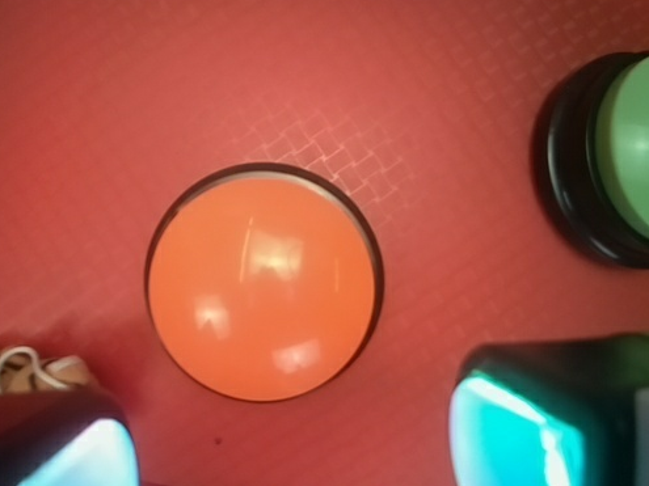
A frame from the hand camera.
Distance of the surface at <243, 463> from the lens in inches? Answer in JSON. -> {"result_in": 6.6}
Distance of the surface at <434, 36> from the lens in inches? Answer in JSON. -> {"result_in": 6.8}
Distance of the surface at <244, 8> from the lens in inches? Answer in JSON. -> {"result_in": 6.6}
